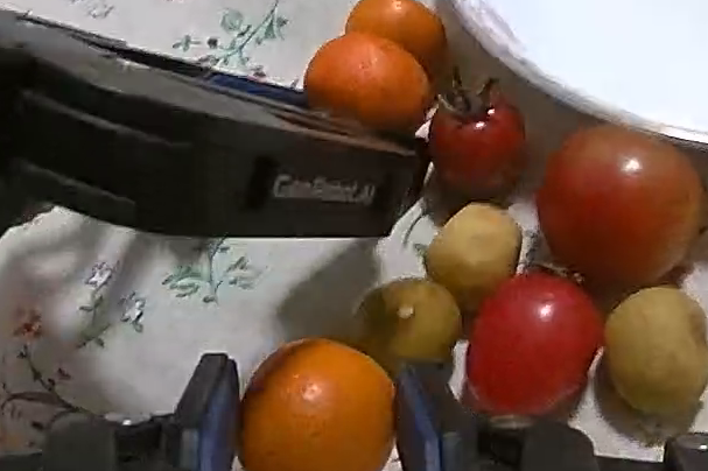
[request] Across, is the large tomato at [618, 201] bigger than 4 inches?
[reply] No.
[request] Of the red tomato at [534, 343] and the small tomato at [476, 143], which one is farther from the camera?
[reply] The small tomato.
[request] The large tomato at [618, 201] — depth?
[reply] About 8.3 inches.
